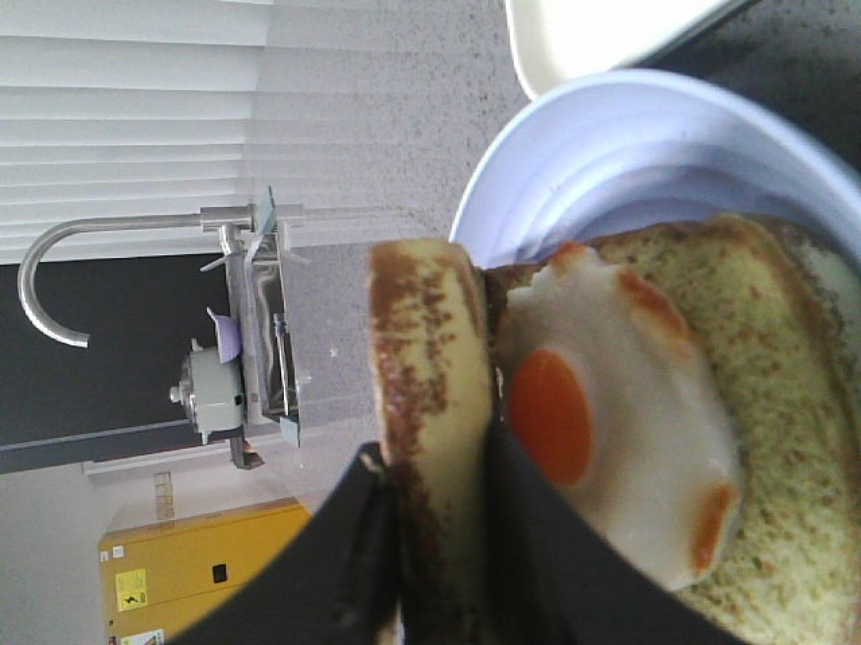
tool tip to the bread near (428,328) (centimetres)	3
